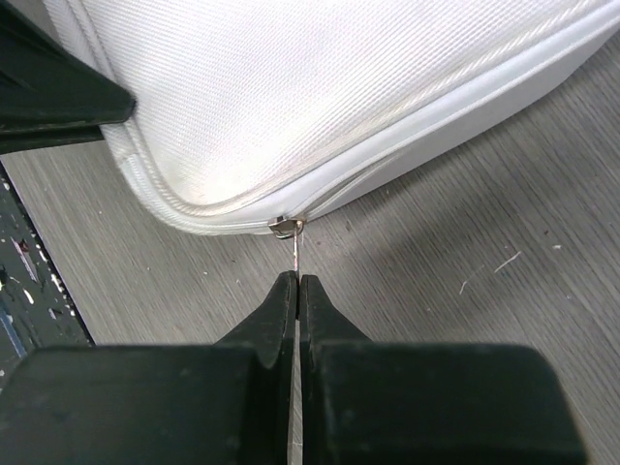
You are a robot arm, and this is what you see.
The distance between the lens and pixel [287, 29] is 5.1 inches.
Seen from the camera, pixel [467, 328] lies further off than pixel [449, 61] by about 3.6 inches.
As far as I can tell, pixel [432, 72] is 4.6 inches from the camera.
In camera coordinates, pixel [438, 200] has a depth of 8.3 inches.
